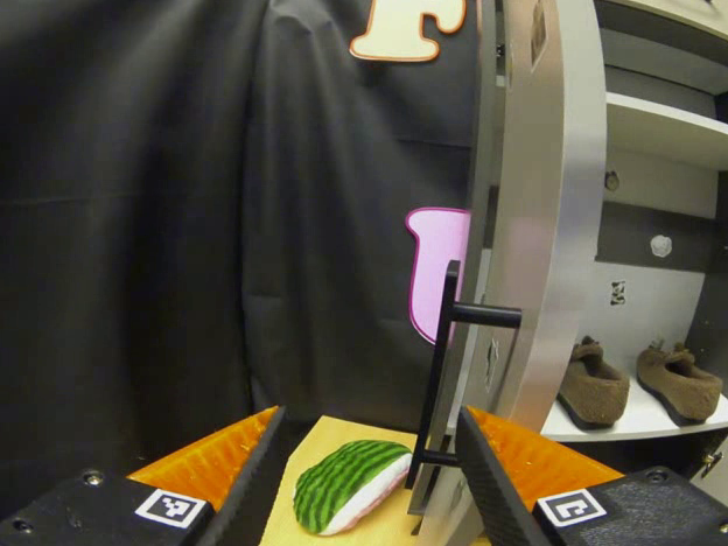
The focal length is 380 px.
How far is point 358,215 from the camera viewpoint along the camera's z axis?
665mm

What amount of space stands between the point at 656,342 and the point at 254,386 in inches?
33.11

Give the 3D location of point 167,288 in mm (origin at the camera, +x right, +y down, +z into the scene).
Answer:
(-300, 31, 513)

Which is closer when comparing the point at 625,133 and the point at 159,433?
the point at 625,133

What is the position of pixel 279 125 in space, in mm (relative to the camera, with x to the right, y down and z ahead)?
(-161, -313, 638)

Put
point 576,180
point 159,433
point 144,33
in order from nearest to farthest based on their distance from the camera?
point 576,180 → point 144,33 → point 159,433

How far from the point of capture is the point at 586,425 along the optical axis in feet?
1.208

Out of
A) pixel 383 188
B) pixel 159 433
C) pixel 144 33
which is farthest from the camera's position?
pixel 383 188

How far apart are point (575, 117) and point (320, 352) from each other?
705 mm

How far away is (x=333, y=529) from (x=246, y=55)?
0.969 metres

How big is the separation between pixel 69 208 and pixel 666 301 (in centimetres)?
95.7

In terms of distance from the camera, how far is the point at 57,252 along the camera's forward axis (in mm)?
324

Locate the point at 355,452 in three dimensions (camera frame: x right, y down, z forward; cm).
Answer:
(-1.6, 35.4, 58.0)

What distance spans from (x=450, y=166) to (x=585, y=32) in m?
0.549

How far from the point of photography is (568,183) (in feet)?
0.339

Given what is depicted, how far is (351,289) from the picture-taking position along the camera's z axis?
0.703 m

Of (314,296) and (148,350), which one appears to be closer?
(148,350)

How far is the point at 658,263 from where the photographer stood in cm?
53.0

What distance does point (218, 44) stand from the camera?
50.7cm

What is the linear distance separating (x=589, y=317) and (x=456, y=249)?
0.291 m

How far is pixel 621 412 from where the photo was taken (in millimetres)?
342

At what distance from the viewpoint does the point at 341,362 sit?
0.742 metres

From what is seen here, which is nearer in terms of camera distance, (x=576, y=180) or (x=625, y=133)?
(x=576, y=180)
